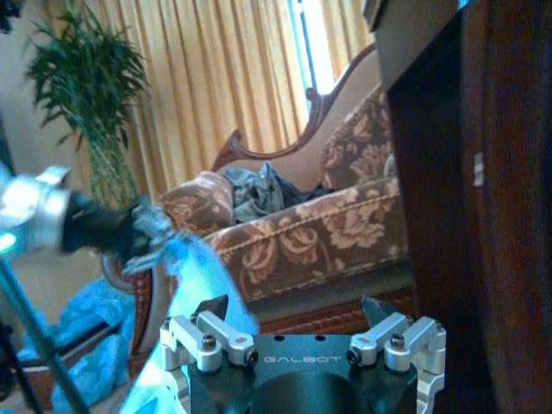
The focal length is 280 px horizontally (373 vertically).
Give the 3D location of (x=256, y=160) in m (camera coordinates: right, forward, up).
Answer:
(-0.161, 2.000, 0.276)

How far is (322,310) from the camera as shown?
1099 millimetres

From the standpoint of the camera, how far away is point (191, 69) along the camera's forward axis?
270.1 cm

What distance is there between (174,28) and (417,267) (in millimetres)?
2770

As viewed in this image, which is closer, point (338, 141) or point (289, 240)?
point (289, 240)

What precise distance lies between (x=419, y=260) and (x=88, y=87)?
2.17 metres

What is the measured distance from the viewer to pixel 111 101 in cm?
202.1

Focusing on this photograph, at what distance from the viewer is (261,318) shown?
1.13 metres

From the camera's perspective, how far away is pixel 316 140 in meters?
1.97

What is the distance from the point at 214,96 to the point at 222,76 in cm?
16.1

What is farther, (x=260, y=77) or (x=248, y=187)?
(x=260, y=77)

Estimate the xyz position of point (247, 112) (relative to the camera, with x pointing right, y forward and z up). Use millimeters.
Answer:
(-308, 2690, 719)

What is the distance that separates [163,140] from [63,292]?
1.35 m

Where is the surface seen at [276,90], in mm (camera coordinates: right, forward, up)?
(-26, 2590, 847)

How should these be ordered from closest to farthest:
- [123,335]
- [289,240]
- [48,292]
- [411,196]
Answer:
[411,196] < [289,240] < [123,335] < [48,292]

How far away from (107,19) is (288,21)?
5.852 feet

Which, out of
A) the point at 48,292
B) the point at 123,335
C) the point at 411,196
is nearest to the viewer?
the point at 411,196

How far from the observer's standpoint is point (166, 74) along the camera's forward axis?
8.996ft

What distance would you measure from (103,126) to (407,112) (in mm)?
2092

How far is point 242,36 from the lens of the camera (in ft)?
8.40

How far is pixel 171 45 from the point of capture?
2.68 meters

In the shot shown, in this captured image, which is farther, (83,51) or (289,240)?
(83,51)

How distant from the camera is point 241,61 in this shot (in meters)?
2.60
